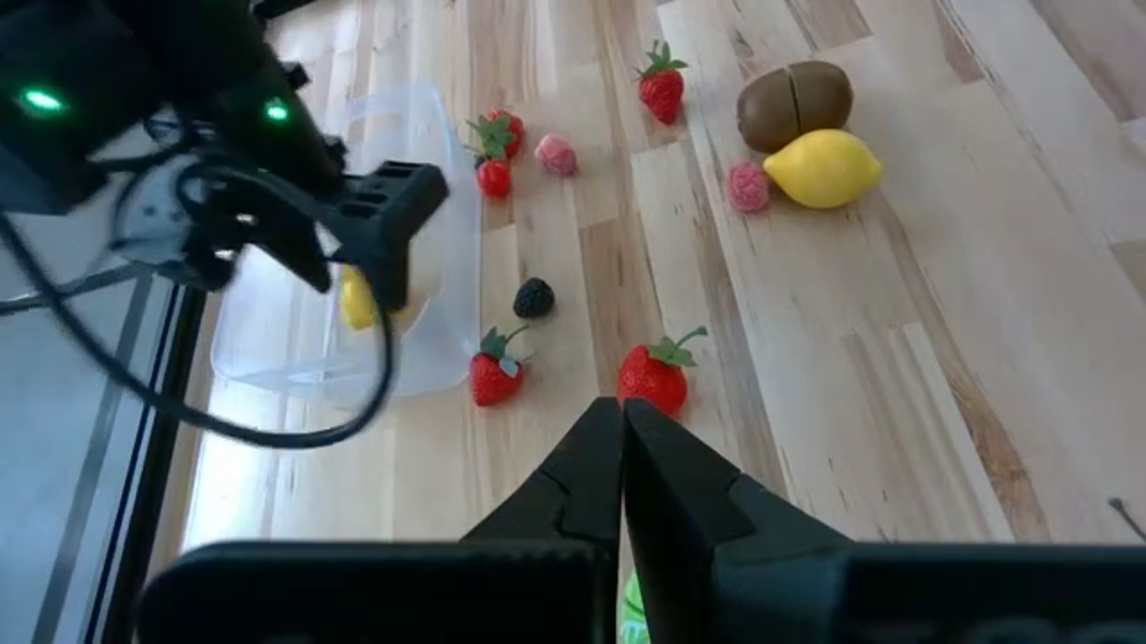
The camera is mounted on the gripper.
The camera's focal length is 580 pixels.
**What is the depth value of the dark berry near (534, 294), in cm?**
34.9

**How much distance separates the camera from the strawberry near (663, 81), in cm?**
38.1

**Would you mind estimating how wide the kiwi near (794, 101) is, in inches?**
1.5

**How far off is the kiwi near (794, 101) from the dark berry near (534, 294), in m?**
0.186

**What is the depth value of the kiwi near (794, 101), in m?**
0.328

